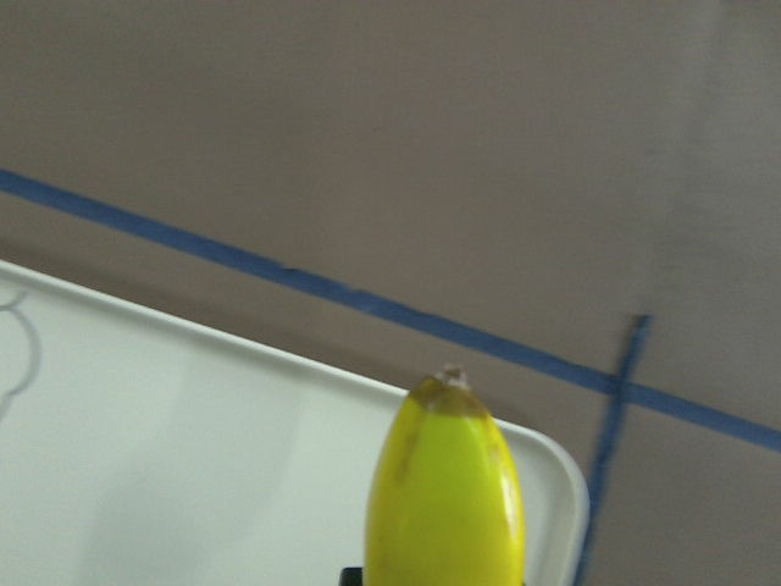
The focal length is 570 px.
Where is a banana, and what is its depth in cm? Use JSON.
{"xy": [446, 509], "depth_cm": 12.3}
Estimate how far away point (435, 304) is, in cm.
24.6
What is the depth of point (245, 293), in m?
0.245
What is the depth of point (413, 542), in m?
0.125
